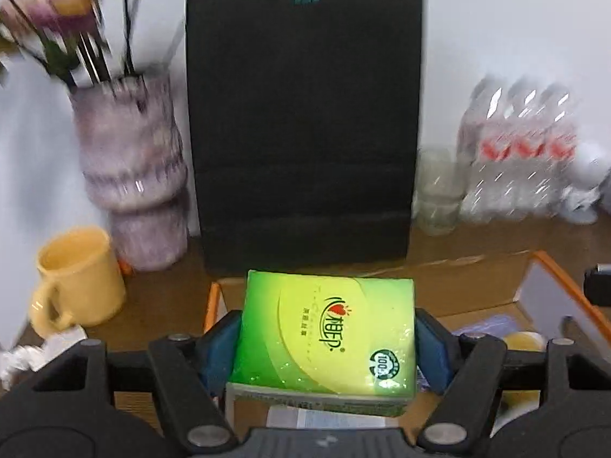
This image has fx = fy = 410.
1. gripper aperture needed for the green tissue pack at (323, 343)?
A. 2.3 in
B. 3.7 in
A. 2.3 in
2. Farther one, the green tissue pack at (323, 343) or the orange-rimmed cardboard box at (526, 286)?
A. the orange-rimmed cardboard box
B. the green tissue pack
A. the orange-rimmed cardboard box
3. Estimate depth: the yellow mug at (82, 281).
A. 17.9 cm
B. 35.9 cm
B. 35.9 cm
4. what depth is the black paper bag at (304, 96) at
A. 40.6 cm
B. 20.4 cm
A. 40.6 cm
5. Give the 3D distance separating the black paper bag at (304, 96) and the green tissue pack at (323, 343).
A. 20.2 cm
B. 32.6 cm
B. 32.6 cm
